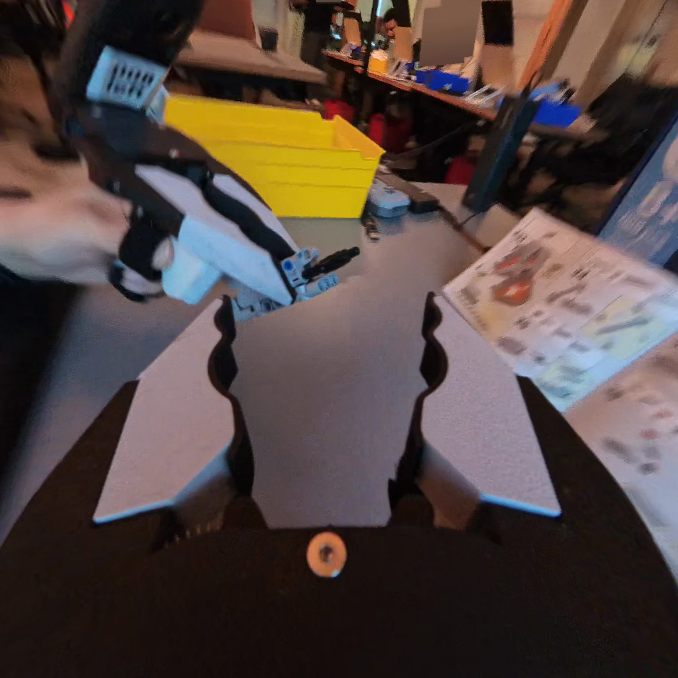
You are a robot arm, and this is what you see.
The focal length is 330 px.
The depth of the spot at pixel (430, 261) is 45 cm.
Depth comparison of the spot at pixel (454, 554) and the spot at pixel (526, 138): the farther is the spot at pixel (526, 138).
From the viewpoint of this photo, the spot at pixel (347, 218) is 51 cm away.
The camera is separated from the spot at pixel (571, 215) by 286 cm.
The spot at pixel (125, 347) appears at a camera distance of 26 cm.
